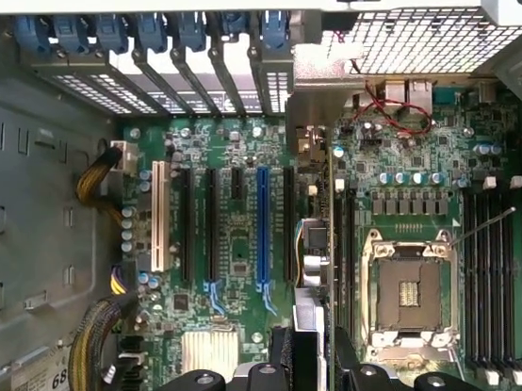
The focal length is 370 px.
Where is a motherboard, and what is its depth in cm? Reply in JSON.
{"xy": [219, 196], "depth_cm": 30.0}
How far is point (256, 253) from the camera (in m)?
0.299
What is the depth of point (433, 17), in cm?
18.5
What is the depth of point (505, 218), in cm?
29.1
